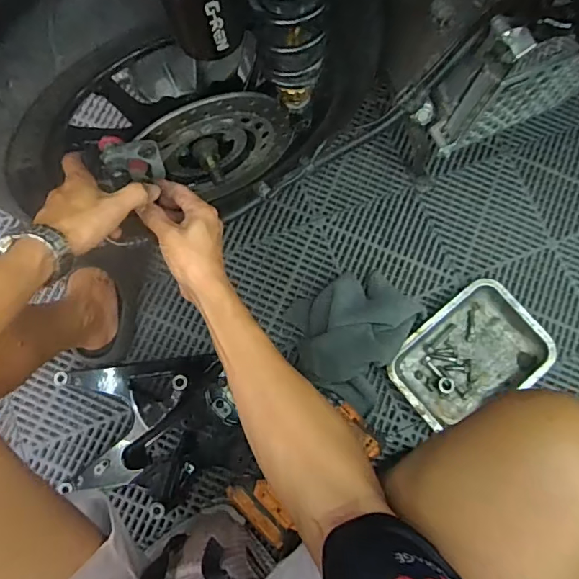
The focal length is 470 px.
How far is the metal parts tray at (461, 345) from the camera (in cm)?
79.1
